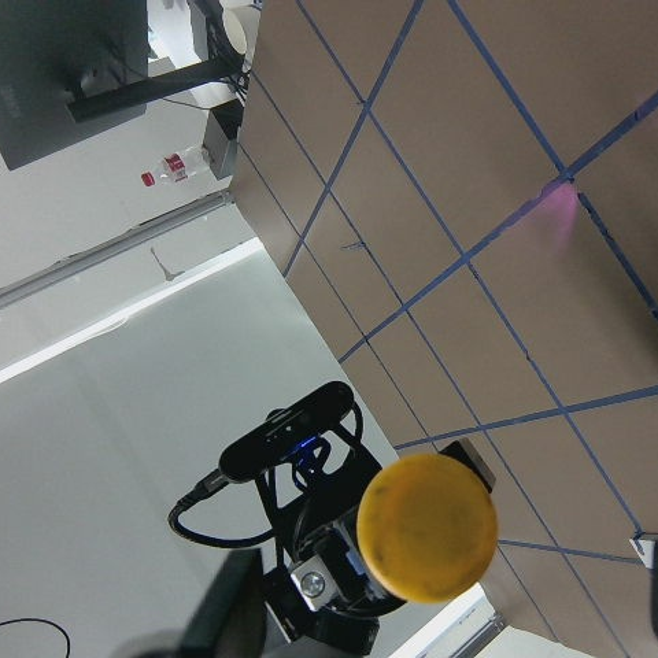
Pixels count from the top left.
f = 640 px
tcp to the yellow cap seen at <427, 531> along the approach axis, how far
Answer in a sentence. The remaining forward travel before the fingers are even with the yellow cap seen at <427, 531> is 2.7cm.
